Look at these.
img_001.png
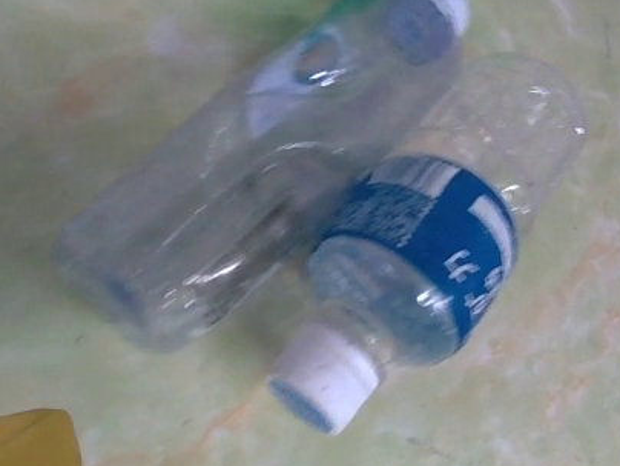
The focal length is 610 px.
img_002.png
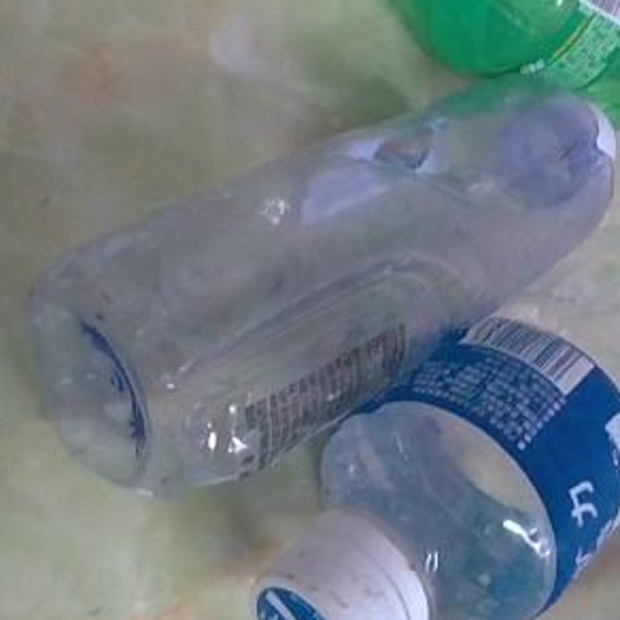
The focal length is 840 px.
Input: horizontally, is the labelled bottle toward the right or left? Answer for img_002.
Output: left
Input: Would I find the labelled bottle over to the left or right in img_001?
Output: right
